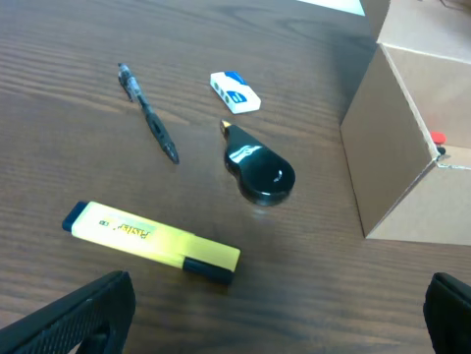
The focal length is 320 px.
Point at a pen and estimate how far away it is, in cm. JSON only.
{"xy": [125, 77], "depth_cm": 30.9}
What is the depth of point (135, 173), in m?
0.252
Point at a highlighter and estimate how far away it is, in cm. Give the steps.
Position in the image: (103, 225)
Edges: (69, 214), (235, 267)
Apparent size = sqrt((235 - 69)^2 + (267 - 214)^2) = 174 px
Real size ≈ 11.4 cm
Depth = focal length * real size / apparent size = 320 * 11.4 / 174 = 21.0 cm
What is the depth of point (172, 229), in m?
0.214
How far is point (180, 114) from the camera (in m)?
0.305
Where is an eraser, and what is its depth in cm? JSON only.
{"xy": [238, 96], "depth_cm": 31.5}
